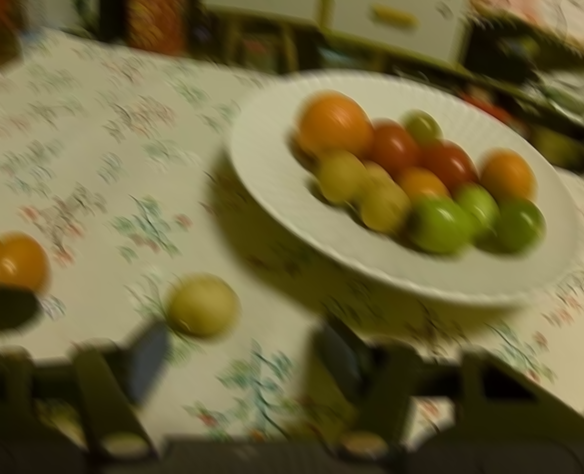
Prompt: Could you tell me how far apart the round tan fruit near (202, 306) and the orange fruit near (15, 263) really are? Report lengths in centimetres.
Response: 8.3 cm

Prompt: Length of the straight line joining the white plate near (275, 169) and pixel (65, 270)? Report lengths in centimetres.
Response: 11.4 cm

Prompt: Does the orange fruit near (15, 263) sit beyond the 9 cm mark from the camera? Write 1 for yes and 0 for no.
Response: 1

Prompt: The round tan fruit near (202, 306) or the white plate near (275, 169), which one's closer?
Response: the round tan fruit

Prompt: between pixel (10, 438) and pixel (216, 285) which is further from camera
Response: pixel (216, 285)

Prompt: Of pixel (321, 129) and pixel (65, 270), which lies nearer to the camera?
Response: pixel (65, 270)

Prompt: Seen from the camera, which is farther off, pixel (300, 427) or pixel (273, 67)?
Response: pixel (273, 67)

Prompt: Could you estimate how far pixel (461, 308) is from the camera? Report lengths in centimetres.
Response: 18.6 cm

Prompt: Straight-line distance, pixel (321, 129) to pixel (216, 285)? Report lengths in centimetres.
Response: 9.9 cm

